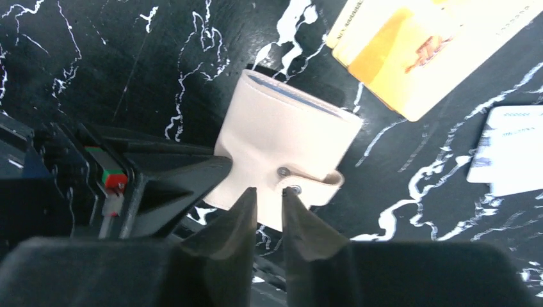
Operator: Sideways adjustment for the wallet @ [287, 134]? Use m.
Robot: Maybe 0.012 metres to the right.
Operator: fingertips to the wallet @ [287, 134], forward component along the tool axis only? Use m.
Robot: Roughly 0.037 metres ahead of the tips.
